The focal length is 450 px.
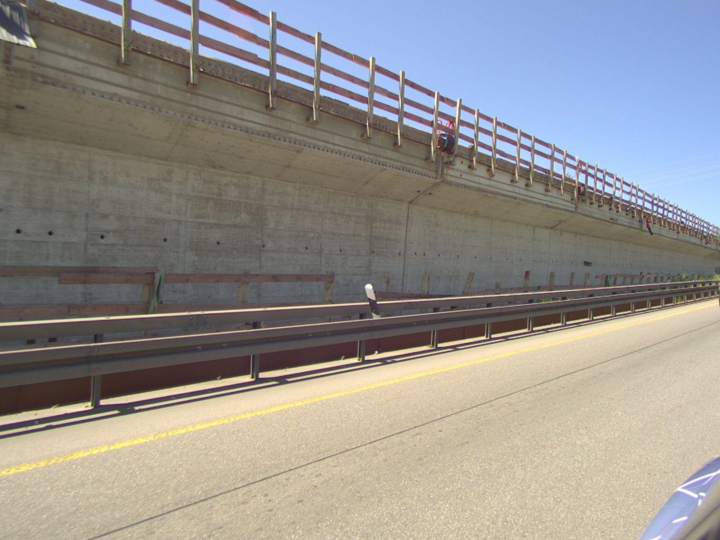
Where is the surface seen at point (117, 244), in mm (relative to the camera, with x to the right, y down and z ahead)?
(-4337, -435, 7804)

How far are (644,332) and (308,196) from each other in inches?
336

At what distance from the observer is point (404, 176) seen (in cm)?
1198

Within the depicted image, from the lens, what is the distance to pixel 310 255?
1091 cm

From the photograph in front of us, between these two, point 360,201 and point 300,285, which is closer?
point 300,285

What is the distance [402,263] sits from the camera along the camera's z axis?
13364mm

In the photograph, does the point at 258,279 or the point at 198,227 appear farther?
the point at 198,227

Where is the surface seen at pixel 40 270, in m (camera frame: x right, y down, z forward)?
(-4.20, 0.01, 5.67)

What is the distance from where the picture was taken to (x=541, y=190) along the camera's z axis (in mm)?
17245

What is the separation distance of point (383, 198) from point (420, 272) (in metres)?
2.64

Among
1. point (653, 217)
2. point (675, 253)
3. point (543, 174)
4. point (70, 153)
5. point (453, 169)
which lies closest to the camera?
point (70, 153)

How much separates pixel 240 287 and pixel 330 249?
265cm

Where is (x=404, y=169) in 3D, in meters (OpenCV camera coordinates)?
(1.14, -2.49, 11.71)

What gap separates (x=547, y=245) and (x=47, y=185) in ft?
61.3

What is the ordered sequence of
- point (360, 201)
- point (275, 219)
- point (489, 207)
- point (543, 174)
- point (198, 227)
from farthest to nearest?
point (543, 174) > point (489, 207) > point (360, 201) > point (275, 219) > point (198, 227)

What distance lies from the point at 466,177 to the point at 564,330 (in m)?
4.99

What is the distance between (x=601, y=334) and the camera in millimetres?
10817

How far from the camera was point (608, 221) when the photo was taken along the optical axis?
2304 centimetres

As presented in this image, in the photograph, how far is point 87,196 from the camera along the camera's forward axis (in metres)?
7.44

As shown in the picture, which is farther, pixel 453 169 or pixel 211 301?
pixel 453 169

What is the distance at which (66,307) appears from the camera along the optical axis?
5.91 m

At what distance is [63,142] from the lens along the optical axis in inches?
281

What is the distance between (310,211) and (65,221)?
17.2ft
